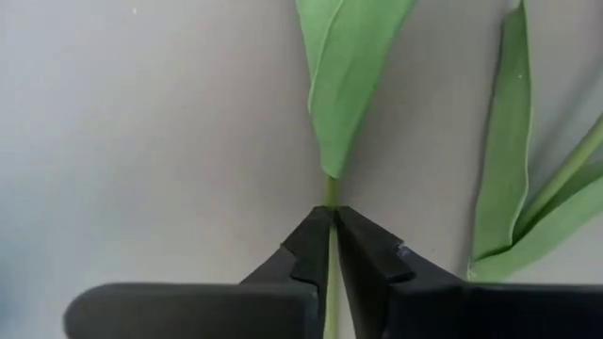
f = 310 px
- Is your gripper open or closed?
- Closed, or nearly so, around the stem.
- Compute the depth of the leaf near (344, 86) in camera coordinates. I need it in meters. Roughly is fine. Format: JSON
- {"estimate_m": 0.10}
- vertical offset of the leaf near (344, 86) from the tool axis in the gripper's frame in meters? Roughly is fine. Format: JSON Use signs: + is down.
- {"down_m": -0.05}
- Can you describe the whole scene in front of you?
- My dark gripper reaches in from the bottom of the view, with its fingertips around a thin green stem that has a broad green leaf above it. More green leaves and another stem lie to the right. Everything is set against a plain, pale greyish surface.
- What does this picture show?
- It shows my black gripper at a slender green plant stem, with long green leaves on a plain light surface.
